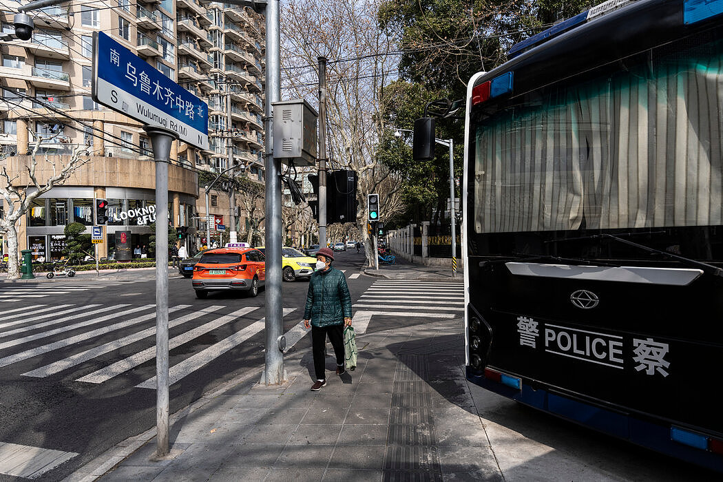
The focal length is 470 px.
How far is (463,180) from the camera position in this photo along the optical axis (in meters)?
4.58

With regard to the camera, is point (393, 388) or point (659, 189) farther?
point (393, 388)

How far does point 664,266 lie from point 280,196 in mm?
4377

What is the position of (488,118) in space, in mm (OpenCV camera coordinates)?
(1120, -1084, 4184)

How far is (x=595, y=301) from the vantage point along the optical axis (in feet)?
10.5

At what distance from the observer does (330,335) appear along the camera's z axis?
240 inches

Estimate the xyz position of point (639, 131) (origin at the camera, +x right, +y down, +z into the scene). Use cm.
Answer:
(179, -70, 305)

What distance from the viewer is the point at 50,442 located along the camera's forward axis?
4.44 meters

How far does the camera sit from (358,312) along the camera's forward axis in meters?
12.3

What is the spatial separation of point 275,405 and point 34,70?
42371 millimetres

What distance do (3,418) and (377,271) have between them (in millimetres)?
22152

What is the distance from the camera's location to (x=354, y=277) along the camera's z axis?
23.8 meters

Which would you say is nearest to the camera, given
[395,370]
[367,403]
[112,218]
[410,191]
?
[367,403]

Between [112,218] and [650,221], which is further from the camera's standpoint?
[112,218]

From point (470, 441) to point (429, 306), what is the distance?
29.9ft

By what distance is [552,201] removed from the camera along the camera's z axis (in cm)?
355

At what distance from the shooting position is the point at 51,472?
151 inches

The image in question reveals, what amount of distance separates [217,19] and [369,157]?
33070 mm

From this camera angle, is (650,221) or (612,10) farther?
(612,10)

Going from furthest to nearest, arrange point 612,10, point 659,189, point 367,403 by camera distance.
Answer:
point 367,403
point 612,10
point 659,189

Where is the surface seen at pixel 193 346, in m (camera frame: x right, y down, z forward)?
(-3.00, 1.88, 8.50)

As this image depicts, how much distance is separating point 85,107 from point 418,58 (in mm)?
29173

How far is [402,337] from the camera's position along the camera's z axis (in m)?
9.12
